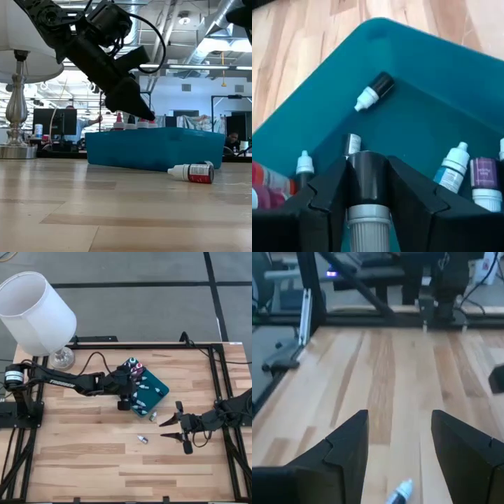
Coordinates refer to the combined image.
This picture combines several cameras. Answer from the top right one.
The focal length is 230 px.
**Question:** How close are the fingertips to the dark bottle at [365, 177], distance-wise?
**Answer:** 1.8 centimetres

